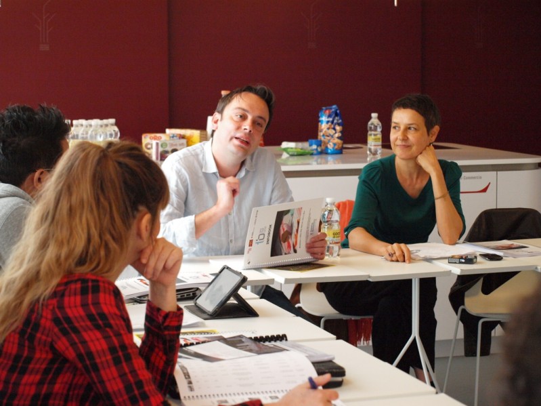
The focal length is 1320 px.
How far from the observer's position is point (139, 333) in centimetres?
335

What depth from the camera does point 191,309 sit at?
381 centimetres

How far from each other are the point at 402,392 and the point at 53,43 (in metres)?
8.37

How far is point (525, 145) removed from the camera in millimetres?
12823

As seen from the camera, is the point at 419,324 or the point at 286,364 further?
the point at 419,324

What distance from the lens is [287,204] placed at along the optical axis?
4632mm

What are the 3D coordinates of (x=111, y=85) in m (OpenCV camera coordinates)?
(-1.31, -0.97, 10.87)

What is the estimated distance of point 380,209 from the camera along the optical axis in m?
5.73

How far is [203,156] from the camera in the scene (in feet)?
18.3

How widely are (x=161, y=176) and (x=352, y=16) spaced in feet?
31.0

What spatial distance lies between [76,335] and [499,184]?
5834 mm

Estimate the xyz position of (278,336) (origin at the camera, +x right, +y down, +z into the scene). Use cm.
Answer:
(2, 32, 318)

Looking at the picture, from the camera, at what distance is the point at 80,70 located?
35.3ft

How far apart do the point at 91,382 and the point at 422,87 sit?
10318 mm

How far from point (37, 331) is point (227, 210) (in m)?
2.75

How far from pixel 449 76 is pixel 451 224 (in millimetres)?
6938

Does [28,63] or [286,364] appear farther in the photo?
[28,63]

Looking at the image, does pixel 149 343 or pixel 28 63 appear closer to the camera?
pixel 149 343

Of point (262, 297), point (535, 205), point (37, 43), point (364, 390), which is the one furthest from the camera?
point (37, 43)

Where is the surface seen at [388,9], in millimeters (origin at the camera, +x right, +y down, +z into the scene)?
(1057, -1732, 11852)

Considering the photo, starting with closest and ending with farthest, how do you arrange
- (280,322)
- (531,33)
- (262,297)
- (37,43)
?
(280,322), (262,297), (37,43), (531,33)

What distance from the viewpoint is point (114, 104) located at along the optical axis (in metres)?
10.9

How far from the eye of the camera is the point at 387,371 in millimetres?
2914
